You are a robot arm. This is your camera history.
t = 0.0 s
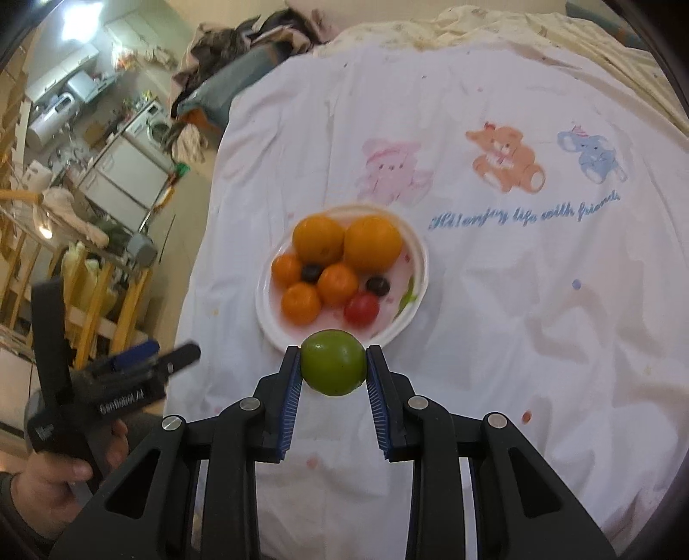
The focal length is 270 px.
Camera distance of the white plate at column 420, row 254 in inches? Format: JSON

{"value_in": 10.3}

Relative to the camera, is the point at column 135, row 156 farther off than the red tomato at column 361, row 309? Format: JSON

{"value": true}

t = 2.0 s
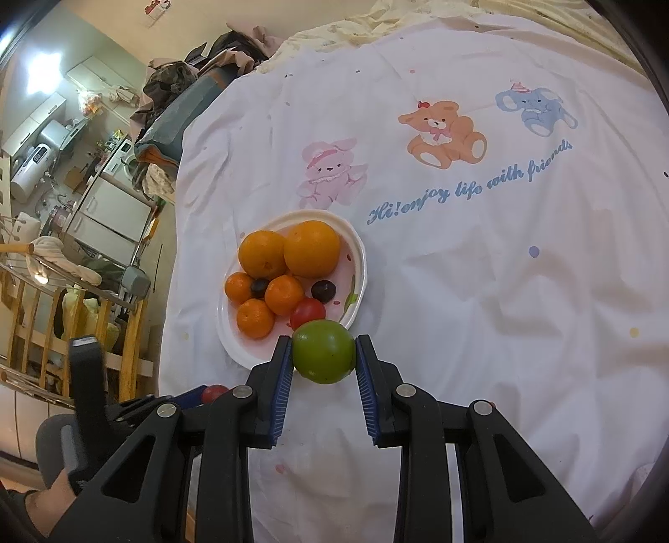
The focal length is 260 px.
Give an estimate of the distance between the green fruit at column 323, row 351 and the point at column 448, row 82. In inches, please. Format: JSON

{"value_in": 17.3}

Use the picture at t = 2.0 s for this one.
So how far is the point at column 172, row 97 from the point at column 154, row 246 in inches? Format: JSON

{"value_in": 64.7}

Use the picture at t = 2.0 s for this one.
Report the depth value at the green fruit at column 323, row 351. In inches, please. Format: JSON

{"value_in": 4.3}

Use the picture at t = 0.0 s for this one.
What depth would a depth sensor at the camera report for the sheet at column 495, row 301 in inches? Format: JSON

{"value_in": 8.5}

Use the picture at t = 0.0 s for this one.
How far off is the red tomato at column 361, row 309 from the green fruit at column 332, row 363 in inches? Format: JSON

{"value_in": 5.8}

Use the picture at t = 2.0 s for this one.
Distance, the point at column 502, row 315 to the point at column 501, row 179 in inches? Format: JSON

{"value_in": 5.7}

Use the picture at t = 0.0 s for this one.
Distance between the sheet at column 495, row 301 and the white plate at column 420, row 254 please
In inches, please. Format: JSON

{"value_in": 3.5}

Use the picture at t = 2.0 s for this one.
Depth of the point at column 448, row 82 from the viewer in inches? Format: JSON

{"value_in": 11.4}

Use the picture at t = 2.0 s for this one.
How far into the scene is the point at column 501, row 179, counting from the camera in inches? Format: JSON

{"value_in": 8.3}

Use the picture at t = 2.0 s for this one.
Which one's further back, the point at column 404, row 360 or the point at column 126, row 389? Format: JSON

{"value": "point at column 126, row 389"}

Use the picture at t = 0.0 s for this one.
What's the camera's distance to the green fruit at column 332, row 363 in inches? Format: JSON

{"value_in": 4.3}

